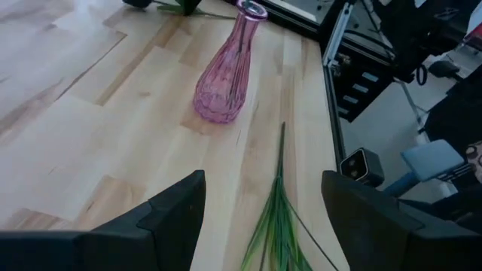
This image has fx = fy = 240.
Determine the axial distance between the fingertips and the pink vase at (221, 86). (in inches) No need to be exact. Roughly 8 in
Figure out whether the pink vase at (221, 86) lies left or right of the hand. Left
